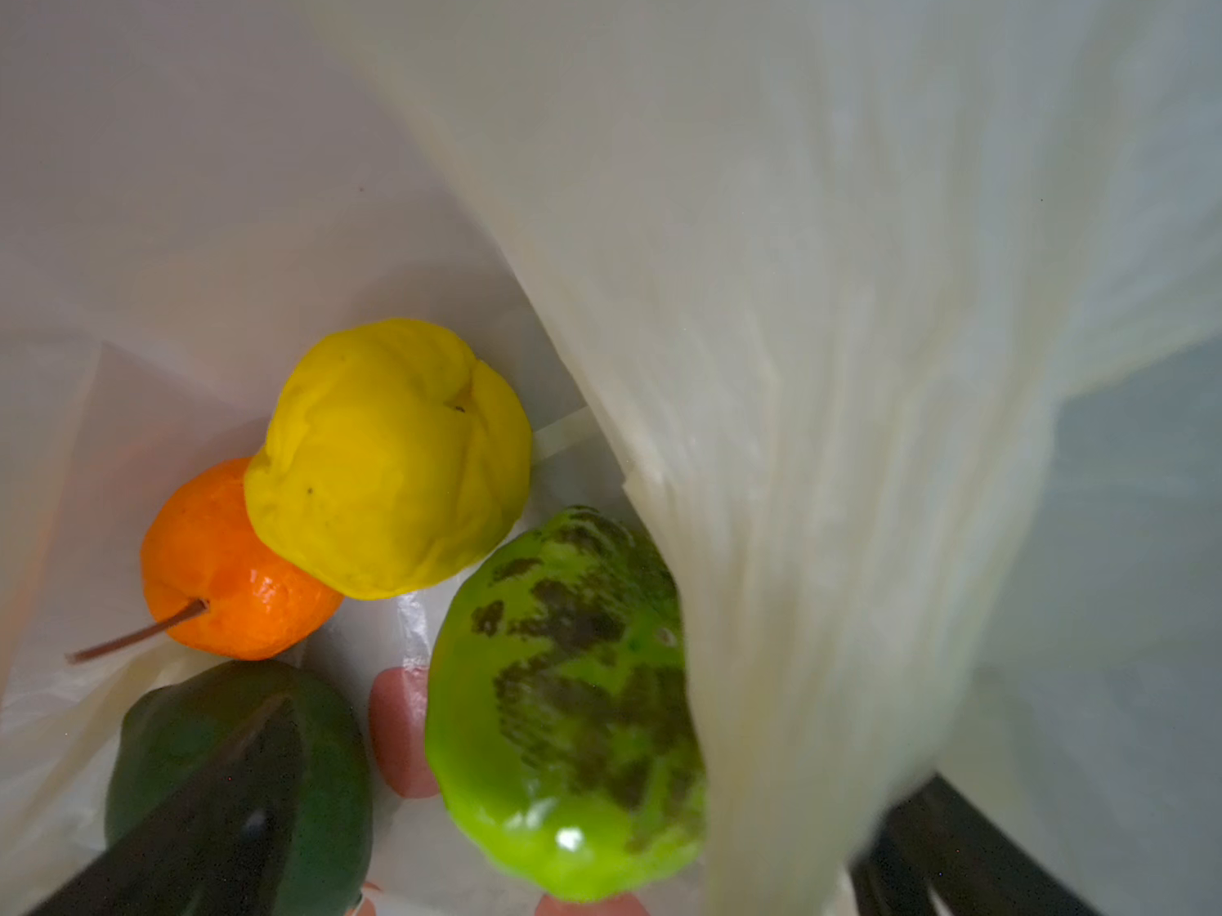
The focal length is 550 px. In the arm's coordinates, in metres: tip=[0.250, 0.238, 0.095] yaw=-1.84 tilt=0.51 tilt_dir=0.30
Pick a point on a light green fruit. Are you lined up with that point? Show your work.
Light green fruit: at (560, 701)
Going straight down, the gripper lands at: (564, 724)
Gap right in the image ≈ 0.002 m
Gap up in the image ≈ 0.006 m
Image right, in the arm's axes = (cos(yaw), sin(yaw)) = (cos(-1.84), sin(-1.84)) = (-0.266, -0.964)
Image up, in the arm's axes = (-sin(yaw), cos(yaw)) = (0.964, -0.266)
Move = gap right * image right + gap up * image up = 0.002 * (-0.266, -0.964) + 0.006 * (0.964, -0.266) = (0.005, -0.004) m
New position = tip + move = (0.250, 0.238) + (0.005, -0.004) = (0.255, 0.234) m
Length of the move = sqrt(0.005^2 + (-0.004)^2) = 0.006 m
Lined up (within 0.02 m)? 0.006 < 0.02, so yes
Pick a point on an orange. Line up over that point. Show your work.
Orange: at (217, 562)
Going straight down, the gripper lands at: (564, 724)
Gap right in the image ≈ -0.119 m
Gap up in the image ≈ 0.006 m
Image right, in the arm's axes = (cos(yaw), sin(yaw)) = (cos(-1.84), sin(-1.84)) = (-0.266, -0.964)
Image up, in the arm's axes = (-sin(yaw), cos(yaw)) = (0.964, -0.266)
Move = gap right * image right + gap up * image up = -0.119 * (-0.266, -0.964) + 0.006 * (0.964, -0.266) = (0.037, 0.113) m
New position = tip + move = (0.250, 0.238) + (0.037, 0.113) = (0.287, 0.351) m
Length of the move = sqrt(0.037^2 + 0.113^2) = 0.119 m
Already lined up (within 0.02 m)? 0.119 >= 0.02, so no
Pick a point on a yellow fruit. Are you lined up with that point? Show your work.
Yellow fruit: at (388, 452)
Going straight down, the gripper lands at: (564, 724)
Gap right in the image ≈ -0.047 m
Gap up in the image ≈ 0.040 m
Image right, in the arm's axes = (cos(yaw), sin(yaw)) = (cos(-1.84), sin(-1.84)) = (-0.266, -0.964)
Image up, in the arm's axes = (-sin(yaw), cos(yaw)) = (0.964, -0.266)
Move = gap right * image right + gap up * image up = -0.047 * (-0.266, -0.964) + 0.040 * (0.964, -0.266) = (0.051, 0.035) m
New position = tip + move = (0.250, 0.238) + (0.051, 0.035) = (0.301, 0.273) m
Length of the move = sqrt(0.051^2 + 0.035^2) = 0.062 m
Lined up (within 0.02 m)? 0.062 >= 0.02, so no
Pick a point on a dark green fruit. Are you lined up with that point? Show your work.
Dark green fruit: at (176, 742)
Going straight down, the gripper lands at: (564, 724)
Gap right in the image ≈ -0.129 m
Gap up in the image ≈ -0.044 m
Image right, in the arm's axes = (cos(yaw), sin(yaw)) = (cos(-1.84), sin(-1.84)) = (-0.266, -0.964)
Image up, in the arm's axes = (-sin(yaw), cos(yaw)) = (0.964, -0.266)
Move = gap right * image right + gap up * image up = -0.129 * (-0.266, -0.964) + (-0.044) * (0.964, -0.266) = (-0.008, 0.136) m
New position = tip + move = (0.250, 0.238) + (-0.008, 0.136) = (0.242, 0.374) m
Length of the move = sqrt((-0.008)^2 + 0.136^2) = 0.136 m
Lined up (within 0.02 m)? 0.136 >= 0.02, so no
